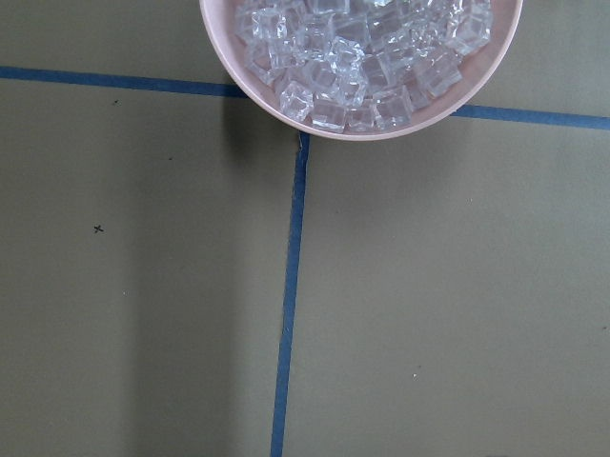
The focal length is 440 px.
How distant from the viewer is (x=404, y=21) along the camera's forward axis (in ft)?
1.006

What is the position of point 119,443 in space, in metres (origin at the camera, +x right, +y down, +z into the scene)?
(-0.162, 0.188, 0.383)

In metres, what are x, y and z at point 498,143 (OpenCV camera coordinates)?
(0.162, -0.071, 0.371)

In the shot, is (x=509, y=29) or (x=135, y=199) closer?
(x=509, y=29)

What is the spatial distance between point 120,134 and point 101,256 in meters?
0.105

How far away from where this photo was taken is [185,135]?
370mm

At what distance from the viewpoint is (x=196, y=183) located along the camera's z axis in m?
0.372

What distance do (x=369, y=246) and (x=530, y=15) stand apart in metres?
0.234

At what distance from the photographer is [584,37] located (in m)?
0.367

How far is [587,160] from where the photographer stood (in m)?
0.372

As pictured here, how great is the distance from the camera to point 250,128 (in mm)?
370

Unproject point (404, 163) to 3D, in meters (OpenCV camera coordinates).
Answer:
(0.083, -0.054, 0.371)

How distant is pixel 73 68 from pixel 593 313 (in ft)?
1.600

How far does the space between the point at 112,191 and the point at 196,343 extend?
0.483ft

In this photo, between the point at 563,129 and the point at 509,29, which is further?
the point at 563,129

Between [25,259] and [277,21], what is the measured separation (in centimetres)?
28.7

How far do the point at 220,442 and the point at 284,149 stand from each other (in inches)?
10.18

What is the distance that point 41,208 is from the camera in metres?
0.373

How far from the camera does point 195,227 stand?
374 millimetres

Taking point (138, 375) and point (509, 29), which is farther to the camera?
point (138, 375)

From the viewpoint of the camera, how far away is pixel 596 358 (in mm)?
380
